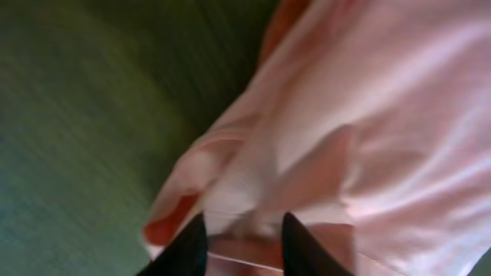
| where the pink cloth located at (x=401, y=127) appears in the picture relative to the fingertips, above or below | above |
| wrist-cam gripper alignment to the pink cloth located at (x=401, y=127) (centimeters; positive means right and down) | (7.1, -2.7) |
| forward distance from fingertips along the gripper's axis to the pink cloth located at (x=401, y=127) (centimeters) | 3.2 |
